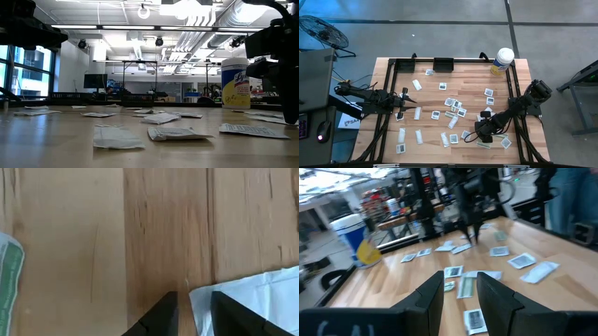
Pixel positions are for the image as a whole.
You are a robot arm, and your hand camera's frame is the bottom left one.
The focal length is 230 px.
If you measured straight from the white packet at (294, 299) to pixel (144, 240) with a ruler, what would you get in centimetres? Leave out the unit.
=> 7.3
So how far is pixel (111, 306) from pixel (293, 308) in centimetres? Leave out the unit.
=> 8.2
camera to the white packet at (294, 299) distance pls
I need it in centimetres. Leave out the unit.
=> 9.8
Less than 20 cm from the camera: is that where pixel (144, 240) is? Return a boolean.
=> True
